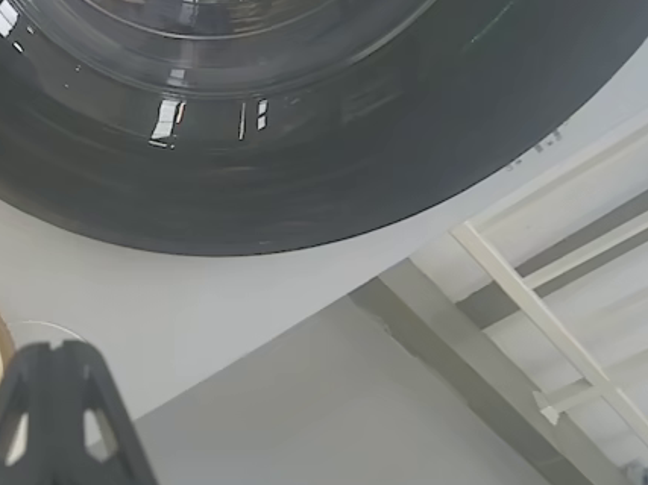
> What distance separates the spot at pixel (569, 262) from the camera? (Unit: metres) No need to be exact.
approximately 1.51 metres
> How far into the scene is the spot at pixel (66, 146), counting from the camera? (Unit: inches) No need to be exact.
approximately 16 inches
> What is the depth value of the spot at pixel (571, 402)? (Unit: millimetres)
approximately 1672 millimetres
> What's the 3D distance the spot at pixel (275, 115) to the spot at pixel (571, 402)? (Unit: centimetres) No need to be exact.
approximately 138 centimetres
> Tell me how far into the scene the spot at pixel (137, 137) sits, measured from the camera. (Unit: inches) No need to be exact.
approximately 17 inches
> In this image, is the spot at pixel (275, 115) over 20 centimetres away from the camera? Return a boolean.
true
